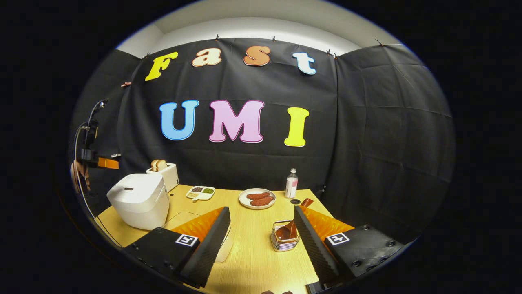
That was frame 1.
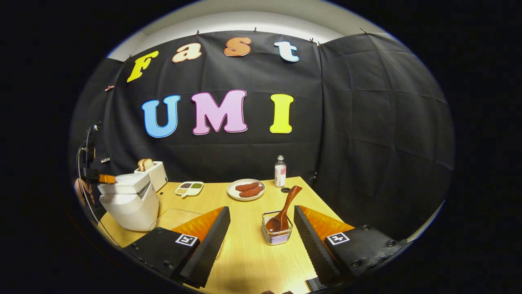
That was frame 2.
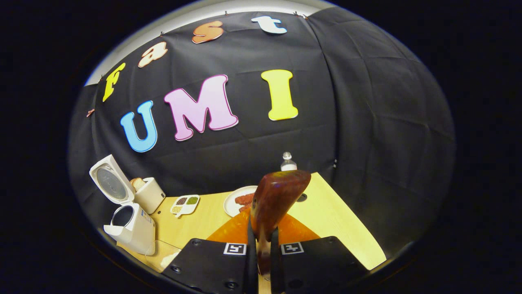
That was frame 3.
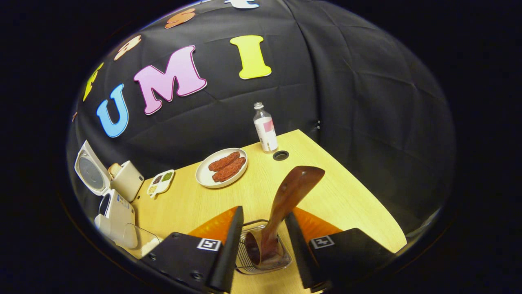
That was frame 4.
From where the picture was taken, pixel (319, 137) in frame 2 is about 0.97 metres away.
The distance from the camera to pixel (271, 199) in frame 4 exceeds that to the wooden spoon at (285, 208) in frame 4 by 0.19 metres.
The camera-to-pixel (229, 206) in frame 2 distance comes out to 0.52 metres.
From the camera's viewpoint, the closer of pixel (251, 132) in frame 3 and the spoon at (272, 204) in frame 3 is the spoon at (272, 204) in frame 3.
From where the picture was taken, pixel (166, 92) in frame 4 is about 0.42 metres away.
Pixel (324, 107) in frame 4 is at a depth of 0.66 metres.
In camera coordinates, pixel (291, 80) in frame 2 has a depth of 0.82 metres.
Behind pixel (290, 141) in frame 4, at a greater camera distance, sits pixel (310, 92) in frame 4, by 0.14 metres.
